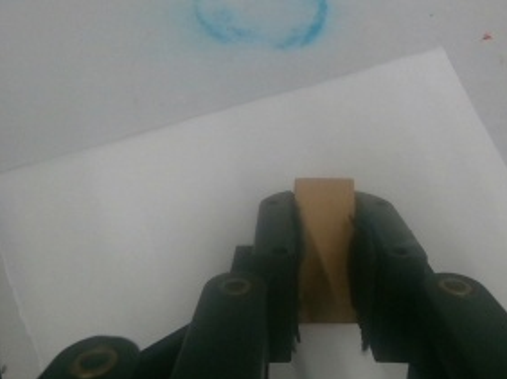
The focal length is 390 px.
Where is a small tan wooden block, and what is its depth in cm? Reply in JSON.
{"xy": [324, 194], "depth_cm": 9.6}
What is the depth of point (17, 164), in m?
0.116
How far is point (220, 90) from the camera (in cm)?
12.9
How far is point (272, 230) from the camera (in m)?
0.085
